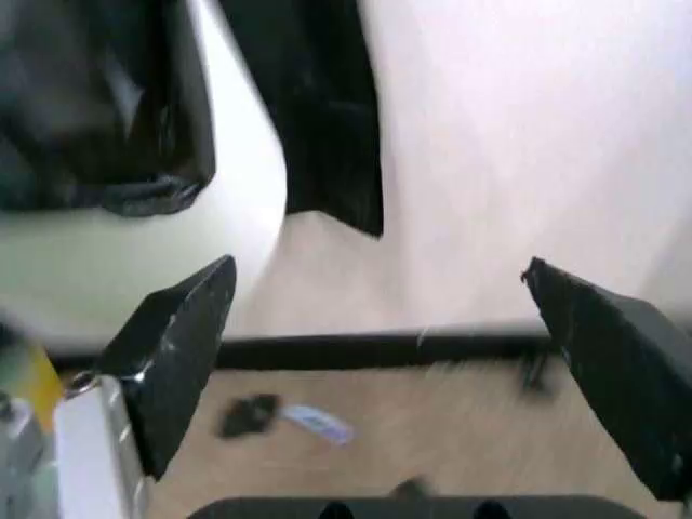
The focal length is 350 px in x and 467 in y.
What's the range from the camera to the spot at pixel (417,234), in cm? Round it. 49 centimeters.
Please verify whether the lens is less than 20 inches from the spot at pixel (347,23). Yes.
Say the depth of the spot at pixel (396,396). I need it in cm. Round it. 53 centimeters.
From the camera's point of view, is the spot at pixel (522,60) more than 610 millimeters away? No.
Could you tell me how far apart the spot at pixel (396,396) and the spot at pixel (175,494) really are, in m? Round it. 0.32 meters.
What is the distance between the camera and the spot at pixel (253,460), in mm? 496 millimeters.
